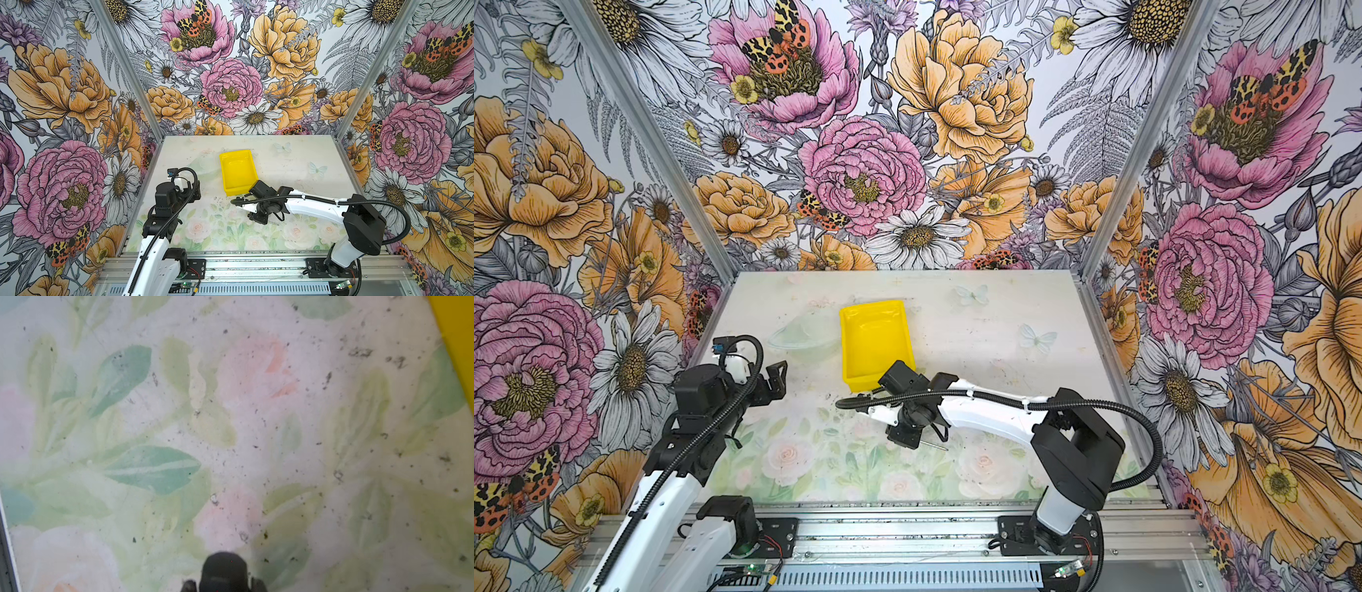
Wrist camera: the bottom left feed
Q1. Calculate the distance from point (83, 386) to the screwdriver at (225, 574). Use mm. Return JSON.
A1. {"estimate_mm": 127}

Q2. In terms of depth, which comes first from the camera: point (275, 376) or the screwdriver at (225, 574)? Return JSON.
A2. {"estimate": "screwdriver at (225, 574)"}

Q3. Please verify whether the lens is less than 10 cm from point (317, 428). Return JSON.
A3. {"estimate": false}

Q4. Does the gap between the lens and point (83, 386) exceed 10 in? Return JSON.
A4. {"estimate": false}

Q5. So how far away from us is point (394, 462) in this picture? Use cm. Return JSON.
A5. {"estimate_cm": 14.9}

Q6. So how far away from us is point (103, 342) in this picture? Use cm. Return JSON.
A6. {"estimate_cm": 14.6}

